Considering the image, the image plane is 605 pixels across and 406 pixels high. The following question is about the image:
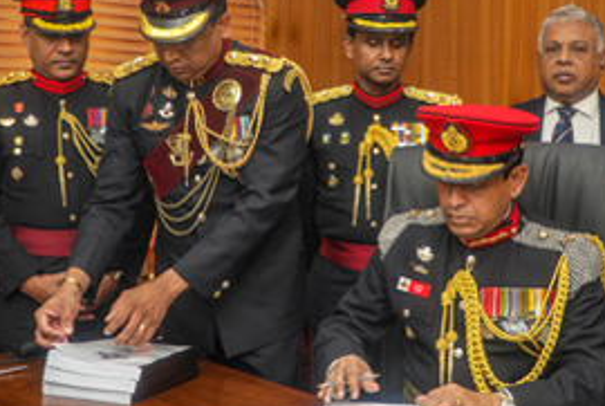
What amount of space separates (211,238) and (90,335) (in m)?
0.78

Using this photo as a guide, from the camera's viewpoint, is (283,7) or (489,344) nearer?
(489,344)

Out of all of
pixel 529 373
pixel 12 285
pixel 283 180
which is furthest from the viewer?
pixel 12 285

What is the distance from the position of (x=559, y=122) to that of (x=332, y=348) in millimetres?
1536

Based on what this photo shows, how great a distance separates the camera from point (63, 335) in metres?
2.28

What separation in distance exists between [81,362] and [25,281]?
1037 mm

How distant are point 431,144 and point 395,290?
362 millimetres

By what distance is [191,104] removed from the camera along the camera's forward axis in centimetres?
263

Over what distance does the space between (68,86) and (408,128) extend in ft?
3.53

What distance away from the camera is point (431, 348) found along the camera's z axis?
7.51 feet

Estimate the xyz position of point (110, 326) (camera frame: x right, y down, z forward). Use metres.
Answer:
(-0.41, 0.27, 2.23)

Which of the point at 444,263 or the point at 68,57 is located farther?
the point at 68,57

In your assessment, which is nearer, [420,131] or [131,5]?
[420,131]

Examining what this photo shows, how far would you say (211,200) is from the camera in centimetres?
263

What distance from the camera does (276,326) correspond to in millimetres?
2633

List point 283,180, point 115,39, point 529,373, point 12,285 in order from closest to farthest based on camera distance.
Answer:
point 529,373, point 283,180, point 12,285, point 115,39

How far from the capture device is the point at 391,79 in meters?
3.26

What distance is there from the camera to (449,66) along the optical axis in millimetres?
5352

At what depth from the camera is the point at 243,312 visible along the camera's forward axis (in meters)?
2.62

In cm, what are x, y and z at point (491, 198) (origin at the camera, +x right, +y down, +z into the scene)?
(39, -1, 221)

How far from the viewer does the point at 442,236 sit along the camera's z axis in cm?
233

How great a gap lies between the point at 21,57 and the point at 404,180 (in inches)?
98.0

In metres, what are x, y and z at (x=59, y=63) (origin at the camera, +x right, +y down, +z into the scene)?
(-0.76, -0.44, 3.24)
